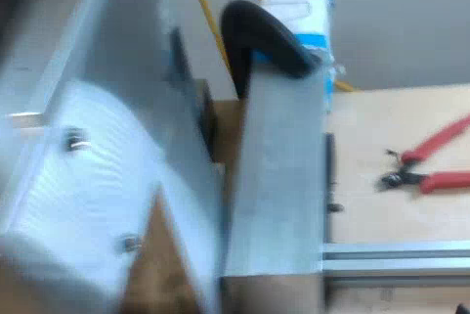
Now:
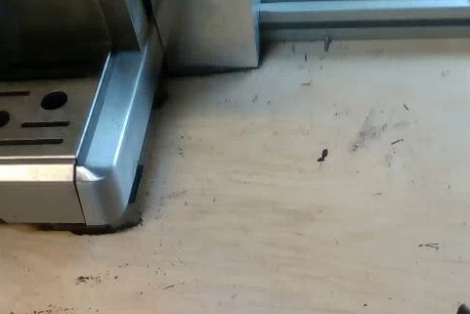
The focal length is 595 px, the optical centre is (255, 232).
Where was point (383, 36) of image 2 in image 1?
[442, 285]
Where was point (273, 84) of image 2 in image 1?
out of view
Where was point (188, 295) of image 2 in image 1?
out of view
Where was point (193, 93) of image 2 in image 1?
out of view
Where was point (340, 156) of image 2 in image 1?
out of view
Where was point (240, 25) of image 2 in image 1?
[306, 299]
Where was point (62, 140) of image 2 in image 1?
out of view
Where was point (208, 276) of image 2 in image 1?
out of view
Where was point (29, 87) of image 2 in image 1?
out of view
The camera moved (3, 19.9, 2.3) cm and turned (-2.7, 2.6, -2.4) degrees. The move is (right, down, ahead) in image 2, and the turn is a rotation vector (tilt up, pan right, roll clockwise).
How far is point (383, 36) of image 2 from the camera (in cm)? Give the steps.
Same point in image 1: (442, 285)
Lens distortion: small
With the camera's turn undone = (442, 285) rotated by (2.7, -2.6, 2.4) degrees = (410, 263)
Parallax in y = 263 − 36 = 227 px
Pixels from centre = 263 − 232 = 31 px
Depth = (focal length × move down − pixels from centre × move ahead) / parallax = (595 × 19.9 − 31 × 2.3) / 227 = (11840.5 − 71.3) / 227 = 11769.2 / 227 = 51.8 cm
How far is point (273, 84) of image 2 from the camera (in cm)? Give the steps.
Same point in image 1: out of view, so can't triangulate
Depth ≈ 50.9 cm
